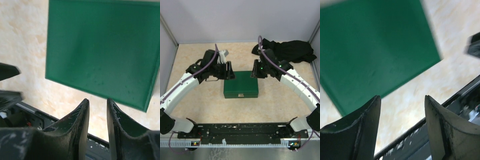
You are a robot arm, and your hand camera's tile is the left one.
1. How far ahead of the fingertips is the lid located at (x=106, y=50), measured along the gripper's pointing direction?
About 12.0 cm.
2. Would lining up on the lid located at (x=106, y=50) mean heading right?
yep
